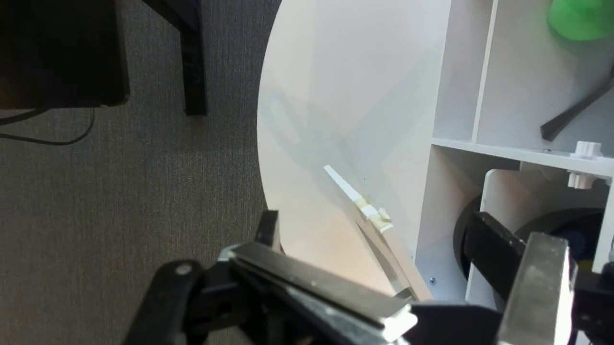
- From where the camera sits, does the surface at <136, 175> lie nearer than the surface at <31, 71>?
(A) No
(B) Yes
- (A)
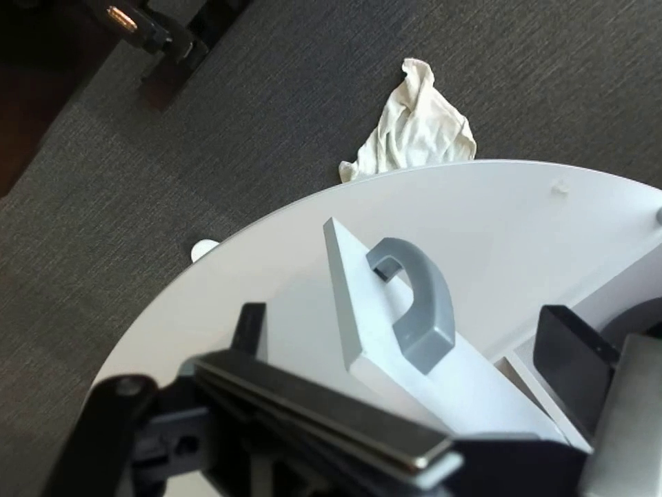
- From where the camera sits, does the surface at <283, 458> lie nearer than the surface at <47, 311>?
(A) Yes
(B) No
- (A)
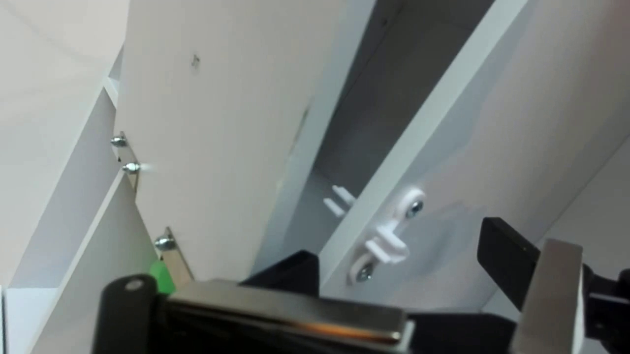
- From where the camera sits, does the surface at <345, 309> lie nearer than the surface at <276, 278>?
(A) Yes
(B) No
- (A)
